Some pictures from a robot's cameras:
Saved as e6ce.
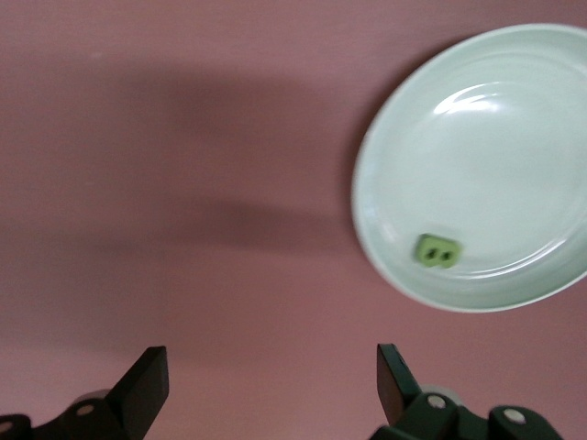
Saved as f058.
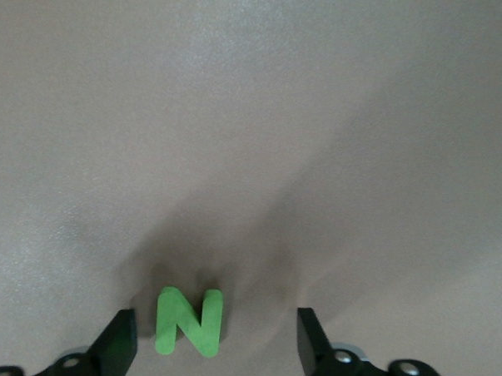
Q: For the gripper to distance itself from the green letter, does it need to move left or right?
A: right
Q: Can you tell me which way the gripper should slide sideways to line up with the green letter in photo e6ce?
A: right
